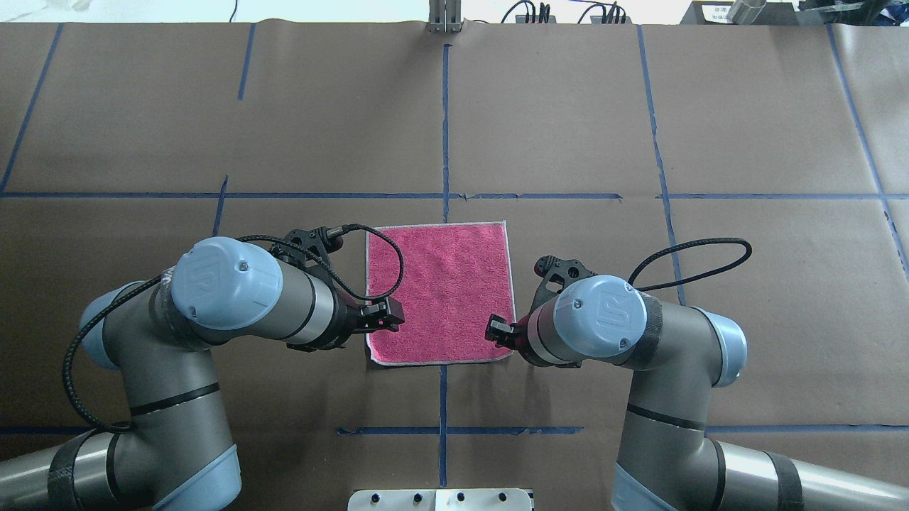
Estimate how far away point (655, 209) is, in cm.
89.2
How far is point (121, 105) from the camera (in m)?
0.96
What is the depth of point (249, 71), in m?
0.99
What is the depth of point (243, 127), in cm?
94.2
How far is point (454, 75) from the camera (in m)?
0.99
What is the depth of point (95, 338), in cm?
44.0
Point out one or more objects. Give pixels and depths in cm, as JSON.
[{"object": "white mounting post", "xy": [439, 499], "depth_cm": 68.8}, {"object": "aluminium frame post", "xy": [444, 16], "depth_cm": 99.1}, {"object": "small steel cup", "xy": [741, 12], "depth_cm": 107.5}, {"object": "black rectangular tray", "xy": [699, 13], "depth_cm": 110.4}]
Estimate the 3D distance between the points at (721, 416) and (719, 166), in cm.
45.3
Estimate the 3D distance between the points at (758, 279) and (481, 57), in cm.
66.4
